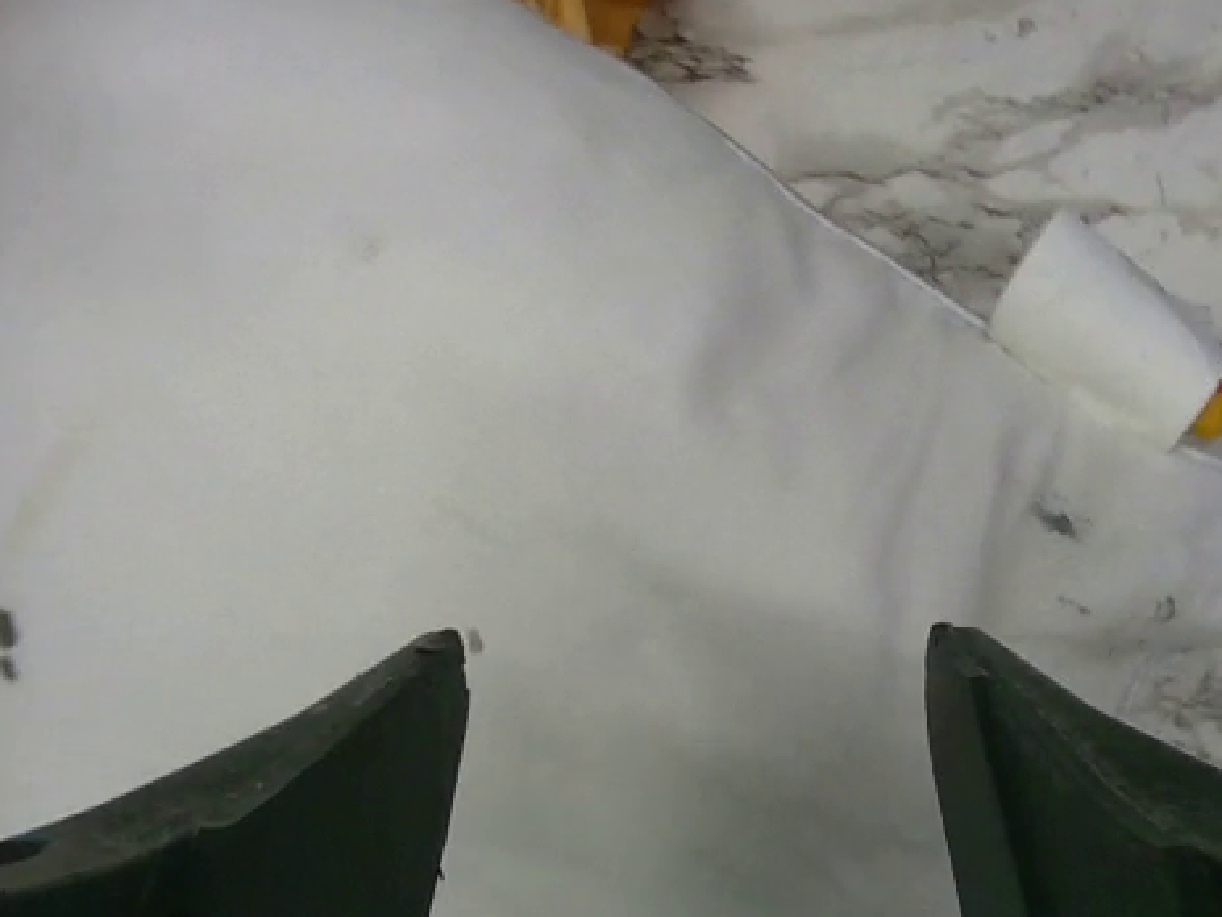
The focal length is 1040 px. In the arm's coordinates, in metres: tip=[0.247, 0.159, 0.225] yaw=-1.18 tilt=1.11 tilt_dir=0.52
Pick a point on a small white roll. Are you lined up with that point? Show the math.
Small white roll: pixel (1102, 333)
Spot straight below the gripper: (768, 671)
Gap right in the image: about 0.065 m
Gap up in the image: about 0.068 m
Image right, in the arm's axes = (cos(yaw), sin(yaw)) = (cos(-1.18), sin(-1.18)) = (0.381, -0.925)
Image up, in the arm's axes = (-sin(yaw), cos(yaw)) = (0.925, 0.381)
Move = gap right * image right + gap up * image up = 0.065 * (0.381, -0.925) + 0.068 * (0.925, 0.381) = (0.088, -0.034) m
Goal = tip + move = (0.247, 0.159) + (0.088, -0.034) = (0.335, 0.125) m
Length of the move = sqrt(0.088^2 + (-0.034)^2) = 0.094 m
Lined up (within 0.02 m)? 0.094 >= 0.02, so no
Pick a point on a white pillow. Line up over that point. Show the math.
White pillow: pixel (420, 351)
Spot straight below the gripper: (768, 671)
Gap right in the image: about -0.065 m
Gap up in the image: about 0.063 m
Image right, in the arm's axes = (cos(yaw), sin(yaw)) = (cos(-1.18), sin(-1.18)) = (0.381, -0.925)
Image up, in the arm's axes = (-sin(yaw), cos(yaw)) = (0.925, 0.381)
Move = gap right * image right + gap up * image up = -0.065 * (0.381, -0.925) + 0.063 * (0.925, 0.381) = (0.034, 0.084) m
Goal = tip + move = (0.247, 0.159) + (0.034, 0.084) = (0.281, 0.243) m
Length of the move = sqrt(0.034^2 + 0.084^2) = 0.091 m
Lined up to begin with (within 0.02 m)? 0.091 >= 0.02, so no
